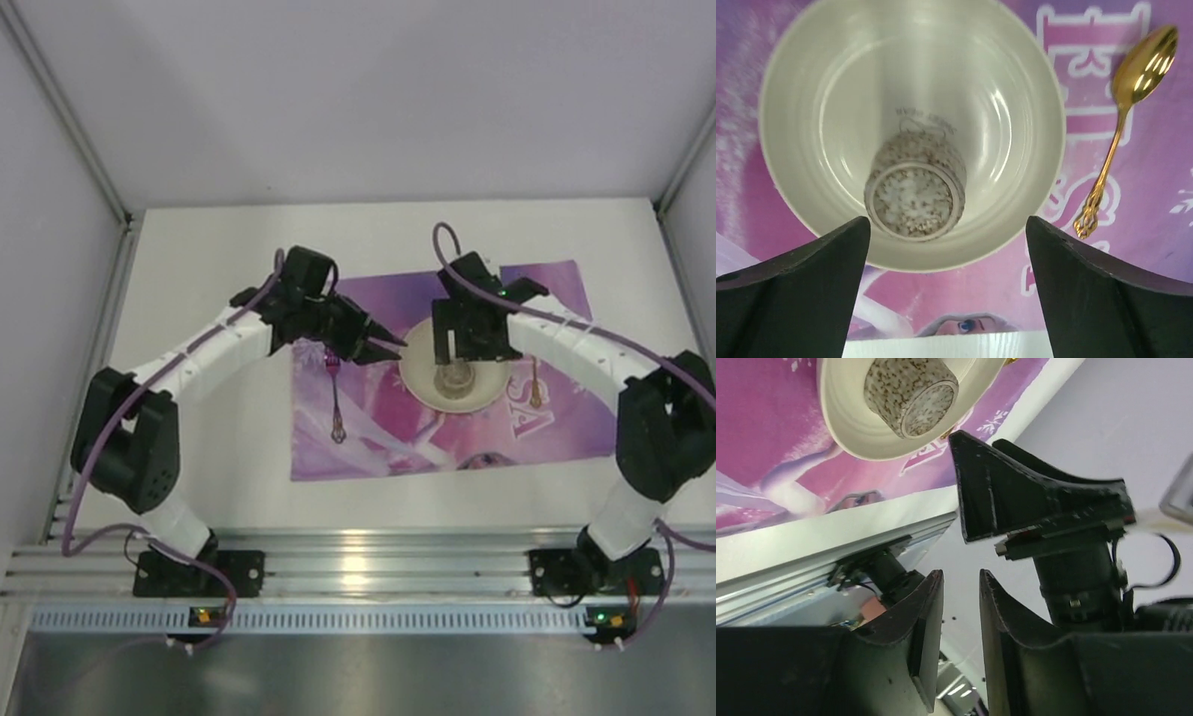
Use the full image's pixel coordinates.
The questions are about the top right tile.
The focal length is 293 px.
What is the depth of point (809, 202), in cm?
20.9
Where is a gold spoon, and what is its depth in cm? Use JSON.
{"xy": [1122, 112], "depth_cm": 21.1}
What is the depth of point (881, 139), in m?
0.210
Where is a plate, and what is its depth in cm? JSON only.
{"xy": [828, 90], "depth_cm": 19.4}
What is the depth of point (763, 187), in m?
0.222
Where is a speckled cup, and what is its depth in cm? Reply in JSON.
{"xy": [914, 195], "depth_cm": 18.7}
